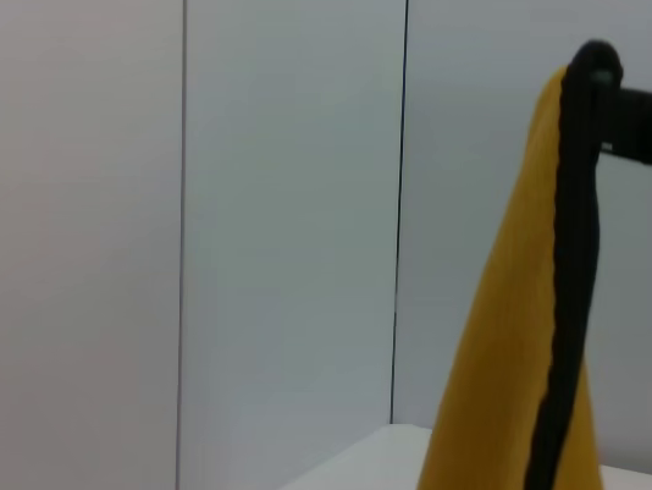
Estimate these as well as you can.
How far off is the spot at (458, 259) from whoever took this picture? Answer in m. 0.857
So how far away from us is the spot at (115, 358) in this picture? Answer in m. 0.497
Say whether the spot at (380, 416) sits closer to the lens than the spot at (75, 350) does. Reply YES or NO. NO
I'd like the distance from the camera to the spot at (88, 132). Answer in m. 0.455
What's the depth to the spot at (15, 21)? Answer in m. 0.409
